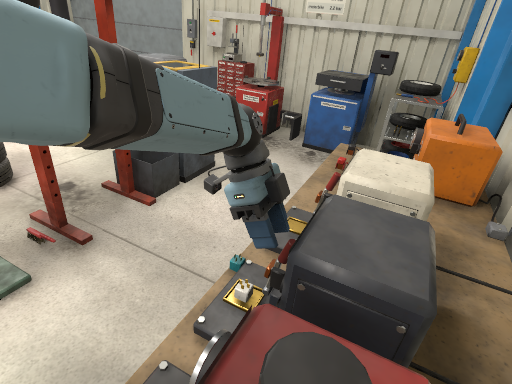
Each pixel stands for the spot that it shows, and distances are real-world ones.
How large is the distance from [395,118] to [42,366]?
11.595ft

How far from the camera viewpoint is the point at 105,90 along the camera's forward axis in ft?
0.639

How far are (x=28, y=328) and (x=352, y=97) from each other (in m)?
3.659

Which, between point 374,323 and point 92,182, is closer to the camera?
point 374,323

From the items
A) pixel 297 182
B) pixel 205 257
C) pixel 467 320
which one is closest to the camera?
pixel 467 320

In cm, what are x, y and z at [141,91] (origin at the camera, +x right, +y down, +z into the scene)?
(-8.5, -7.5, 22.8)

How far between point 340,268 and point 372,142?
428.3cm

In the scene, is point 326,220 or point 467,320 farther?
point 467,320

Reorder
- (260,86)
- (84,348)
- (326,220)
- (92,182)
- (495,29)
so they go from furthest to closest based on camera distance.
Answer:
(260,86), (92,182), (495,29), (84,348), (326,220)

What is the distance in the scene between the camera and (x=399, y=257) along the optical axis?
0.381m

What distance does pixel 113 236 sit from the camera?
2.118 meters

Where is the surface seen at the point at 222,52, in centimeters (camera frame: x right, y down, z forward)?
(-52.5, -218.5, 478.0)

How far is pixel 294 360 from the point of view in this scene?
0.167 m

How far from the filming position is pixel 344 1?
3.767 m

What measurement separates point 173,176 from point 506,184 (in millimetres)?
2321

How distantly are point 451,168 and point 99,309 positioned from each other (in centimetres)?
172.5

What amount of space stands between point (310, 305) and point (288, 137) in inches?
161.96

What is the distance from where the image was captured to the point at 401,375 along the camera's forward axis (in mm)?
248

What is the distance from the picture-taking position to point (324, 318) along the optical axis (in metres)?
0.379

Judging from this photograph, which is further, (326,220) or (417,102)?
(417,102)

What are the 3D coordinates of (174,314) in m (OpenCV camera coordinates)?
(-0.429, 0.644, 1.606)

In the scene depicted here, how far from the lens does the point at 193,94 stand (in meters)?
0.296

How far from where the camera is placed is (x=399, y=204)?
56.4 cm
